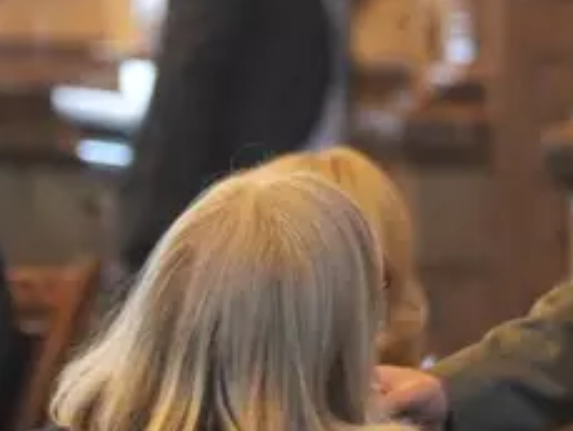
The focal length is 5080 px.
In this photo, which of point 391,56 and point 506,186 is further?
point 391,56

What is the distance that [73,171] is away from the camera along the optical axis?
1392 cm

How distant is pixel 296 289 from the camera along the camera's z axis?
406 cm

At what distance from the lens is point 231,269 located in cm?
405

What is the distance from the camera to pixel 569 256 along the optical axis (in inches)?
396

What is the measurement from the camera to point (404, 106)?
1003 cm

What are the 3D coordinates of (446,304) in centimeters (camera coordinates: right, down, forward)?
(32, 18, 1009)

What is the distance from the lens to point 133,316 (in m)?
4.11

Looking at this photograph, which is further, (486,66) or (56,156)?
(56,156)

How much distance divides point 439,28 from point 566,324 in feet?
20.3

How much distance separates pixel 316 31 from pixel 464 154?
142cm

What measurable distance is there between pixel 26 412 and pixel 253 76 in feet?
5.69

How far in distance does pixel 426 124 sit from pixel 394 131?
10 centimetres

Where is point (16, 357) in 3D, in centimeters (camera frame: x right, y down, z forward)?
(-37, 20, 706)

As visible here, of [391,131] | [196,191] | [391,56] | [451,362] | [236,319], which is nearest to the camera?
[236,319]

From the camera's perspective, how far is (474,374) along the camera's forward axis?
495 centimetres

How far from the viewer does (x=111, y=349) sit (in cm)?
414

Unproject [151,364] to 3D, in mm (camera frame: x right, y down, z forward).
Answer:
(-108, 119, 4072)

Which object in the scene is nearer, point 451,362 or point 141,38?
point 451,362

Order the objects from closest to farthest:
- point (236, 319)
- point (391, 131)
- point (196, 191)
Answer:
point (236, 319) → point (196, 191) → point (391, 131)

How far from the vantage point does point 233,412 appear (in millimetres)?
4059

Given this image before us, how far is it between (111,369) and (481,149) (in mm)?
5834

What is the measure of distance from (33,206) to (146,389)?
9.99 m
